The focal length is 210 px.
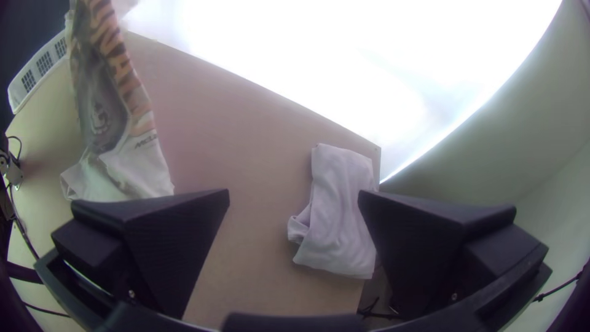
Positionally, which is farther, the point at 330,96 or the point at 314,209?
the point at 330,96

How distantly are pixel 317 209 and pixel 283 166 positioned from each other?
0.132 meters

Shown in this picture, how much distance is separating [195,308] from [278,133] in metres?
0.441

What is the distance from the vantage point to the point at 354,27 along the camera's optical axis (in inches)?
22.32

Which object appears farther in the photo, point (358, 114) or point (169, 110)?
point (358, 114)

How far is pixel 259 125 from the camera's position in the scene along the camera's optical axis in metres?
0.524

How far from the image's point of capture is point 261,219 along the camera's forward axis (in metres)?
0.396

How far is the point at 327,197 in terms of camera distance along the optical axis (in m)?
0.421

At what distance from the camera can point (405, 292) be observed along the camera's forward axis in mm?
58

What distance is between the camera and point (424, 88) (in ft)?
2.049

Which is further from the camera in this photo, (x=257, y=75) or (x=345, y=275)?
(x=257, y=75)

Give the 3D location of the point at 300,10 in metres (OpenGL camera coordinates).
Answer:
(0.015, 0.414, -0.581)

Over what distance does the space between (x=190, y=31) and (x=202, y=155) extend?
2.115ft

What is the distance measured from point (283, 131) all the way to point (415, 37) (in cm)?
49.3

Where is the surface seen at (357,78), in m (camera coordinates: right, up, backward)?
(0.217, 0.220, -0.699)

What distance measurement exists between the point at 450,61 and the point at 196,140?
778 mm

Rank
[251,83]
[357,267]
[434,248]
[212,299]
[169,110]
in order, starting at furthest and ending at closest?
[251,83] > [169,110] > [357,267] > [212,299] > [434,248]

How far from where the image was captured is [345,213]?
404 millimetres

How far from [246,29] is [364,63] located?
0.434 metres

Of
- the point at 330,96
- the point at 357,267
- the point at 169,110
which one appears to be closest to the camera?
the point at 357,267

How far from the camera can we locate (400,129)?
79.2 centimetres

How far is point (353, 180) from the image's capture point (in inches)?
17.88

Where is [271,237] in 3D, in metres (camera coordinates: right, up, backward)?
(-0.047, -0.189, -0.382)
